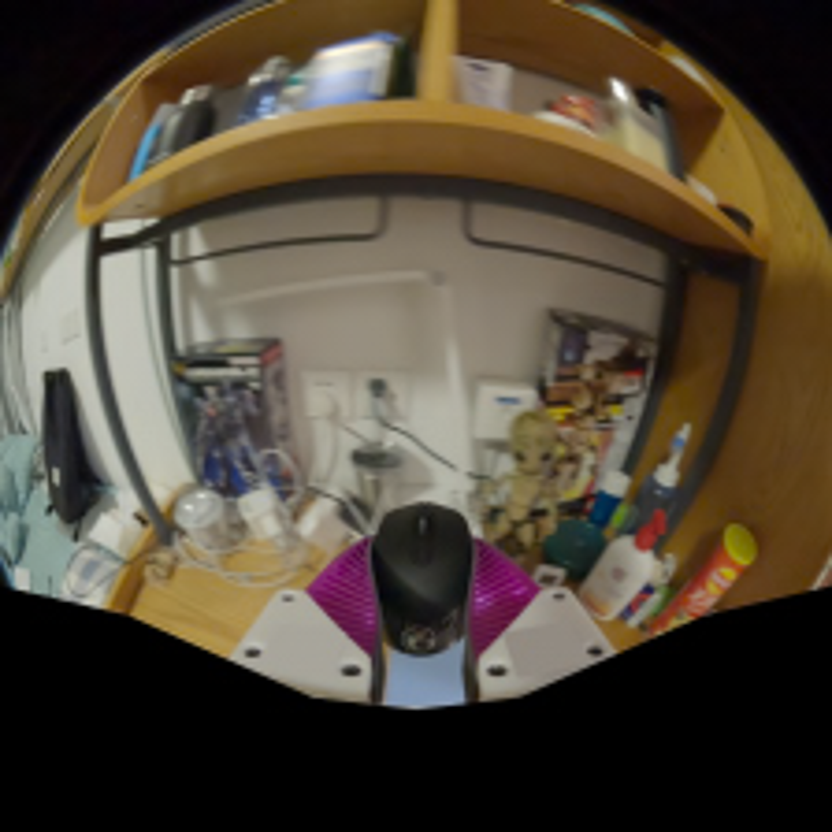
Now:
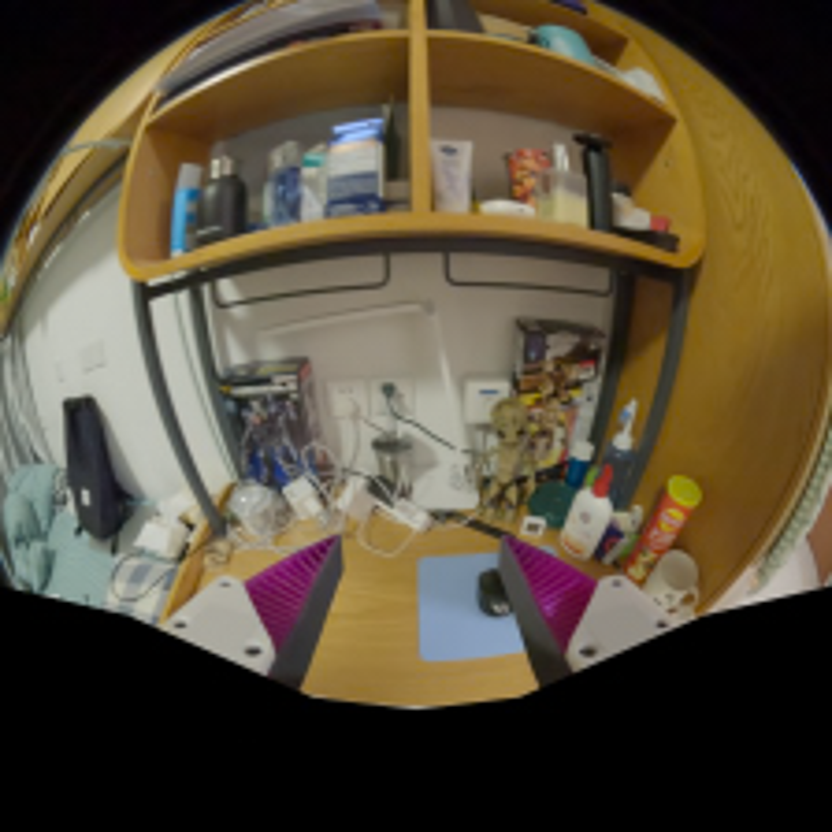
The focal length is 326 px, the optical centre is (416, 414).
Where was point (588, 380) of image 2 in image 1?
[632, 396]
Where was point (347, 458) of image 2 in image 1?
[321, 470]
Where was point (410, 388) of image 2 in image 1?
[406, 387]
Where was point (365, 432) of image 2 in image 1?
[344, 440]
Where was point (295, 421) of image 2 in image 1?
[256, 417]
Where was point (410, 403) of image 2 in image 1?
[404, 406]
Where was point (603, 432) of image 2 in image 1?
[638, 462]
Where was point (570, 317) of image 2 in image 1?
[612, 316]
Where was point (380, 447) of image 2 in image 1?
[361, 460]
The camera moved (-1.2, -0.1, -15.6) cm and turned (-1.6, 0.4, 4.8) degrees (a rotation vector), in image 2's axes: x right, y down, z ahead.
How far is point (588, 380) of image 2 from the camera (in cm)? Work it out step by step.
Same point in image 1: (632, 396)
Lens distortion: too large to triangulate
Depth ≈ 60.0 cm
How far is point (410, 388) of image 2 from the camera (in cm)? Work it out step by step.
Same point in image 1: (406, 387)
Lens distortion: small
With the camera's turn undone = (406, 387) rotated by (1.6, -0.4, -4.8) degrees = (401, 379)
Shift in x = 401 − 410 = -9 px, too small to triangulate
Depth ≈ 67.8 cm
